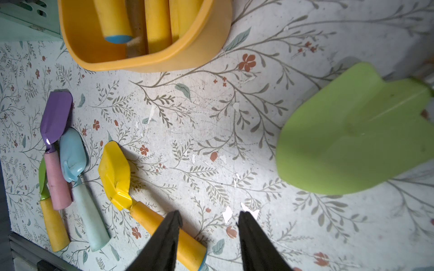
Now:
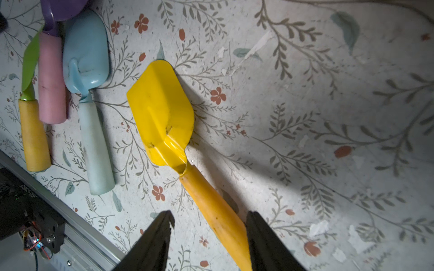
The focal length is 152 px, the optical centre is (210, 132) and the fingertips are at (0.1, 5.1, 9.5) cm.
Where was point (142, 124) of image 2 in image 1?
[106, 187]
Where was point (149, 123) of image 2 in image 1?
[108, 184]
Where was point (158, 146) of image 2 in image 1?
[114, 197]
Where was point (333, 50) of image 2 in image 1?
[183, 103]
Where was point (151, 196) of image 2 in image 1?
[133, 237]
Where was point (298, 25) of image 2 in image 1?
[163, 97]
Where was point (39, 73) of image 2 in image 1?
[48, 178]
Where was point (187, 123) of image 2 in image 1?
[126, 175]
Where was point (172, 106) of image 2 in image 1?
[116, 168]
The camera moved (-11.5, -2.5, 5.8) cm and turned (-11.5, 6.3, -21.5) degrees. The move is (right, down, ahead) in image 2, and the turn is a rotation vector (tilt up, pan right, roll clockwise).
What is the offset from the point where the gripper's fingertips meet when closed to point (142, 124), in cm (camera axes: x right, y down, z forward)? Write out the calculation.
Same point in image 1: (106, 187)
Lens distortion: small
Without the rotation = (106, 187) rotated by (11.5, -6.3, 21.5) degrees = (74, 112)
Parallax in x = 74 - 142 = -68 px
Pixels from centre = 74 - 210 = -136 px
Depth = (focal length * move right - pixels from centre * move ahead) / parallax = (152 * (-11.5) - (-136) * 5.8) / (-68) = (-1748 - (-788.8)) / (-68) = -959.2 / (-68) = 14.1 cm
Right of the camera = (x - centre x) * depth / focal length = (142 - 210) * 14.1 / 152 = -6.3 cm
Down from the camera = (y - centre y) * depth / focal length = (124 - 132) * 14.1 / 152 = -0.7 cm
Offset = (right, down, depth) - fingertips = (-6.3, -0.7, 14.1) - (0.1, 5.1, 9.5) = (-6.4, -5.8, 4.6) cm
Between the fingers? no
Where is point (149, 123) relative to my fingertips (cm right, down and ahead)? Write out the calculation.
Same point in image 1: (108, 184)
Lens distortion: small
Without the rotation = (108, 184) rotated by (11.5, -6.3, 21.5) degrees = (77, 109)
Parallax in x = 77 - 149 = -72 px
Pixels from centre = 77 - 210 = -133 px
Depth = (focal length * move right - pixels from centre * move ahead) / parallax = (152 * (-11.5) - (-133) * 5.8) / (-72) = (-1748 - (-771.4)) / (-72) = -976.6 / (-72) = 13.6 cm
Right of the camera = (x - centre x) * depth / focal length = (149 - 210) * 13.6 / 152 = -5.5 cm
Down from the camera = (y - centre y) * depth / focal length = (123 - 132) * 13.6 / 152 = -0.8 cm
Offset = (right, down, depth) - fingertips = (-5.5, -0.8, 13.6) - (0.1, 5.1, 9.5) = (-5.6, -5.9, 4.1) cm
Between the fingers? no
